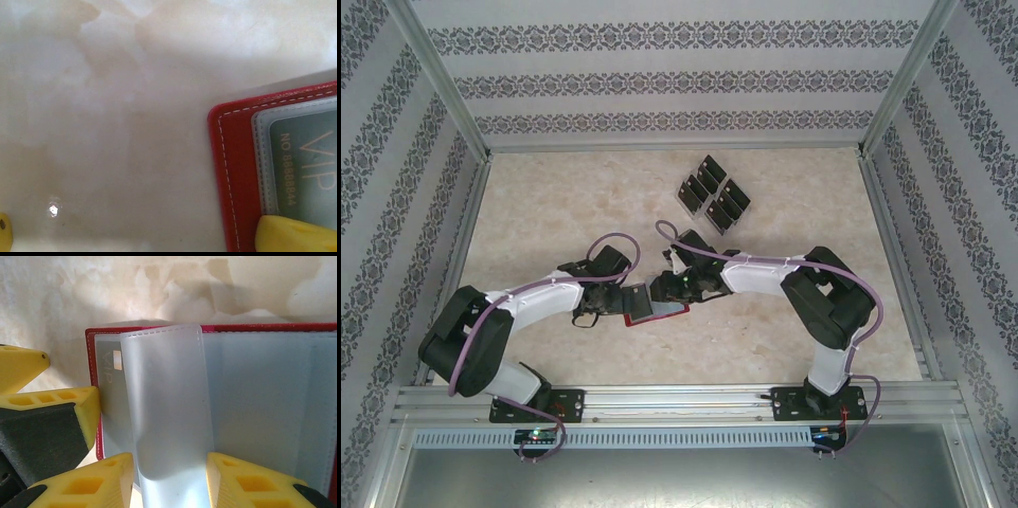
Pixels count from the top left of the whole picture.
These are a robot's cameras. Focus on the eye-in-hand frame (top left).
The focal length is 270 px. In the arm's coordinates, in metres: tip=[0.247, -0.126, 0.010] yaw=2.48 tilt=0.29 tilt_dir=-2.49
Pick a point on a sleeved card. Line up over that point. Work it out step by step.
Sleeved card: at (314, 169)
Where the gripper would land: (133, 224)
Error right in the picture ≈ 0.062 m
Error up in the picture ≈ 0.022 m
Picture right, in the arm's axes = (cos(yaw), sin(yaw)) = (cos(2.48), sin(2.48)) = (-0.789, 0.614)
Picture up, in the arm's axes = (-sin(yaw), cos(yaw)) = (-0.614, -0.789)
Move = error right × picture right + error up × picture up = 0.062 × (-0.789, 0.614) + 0.022 × (-0.614, -0.789) = (-0.062, 0.021) m
Target = tip + move = (0.247, -0.126) + (-0.062, 0.021) = (0.185, -0.105) m
Length of the move = √((-0.062)² + 0.021²) = 0.065 m
Lined up already (within 0.02 m)? 0.065 ≥ 0.02, so no
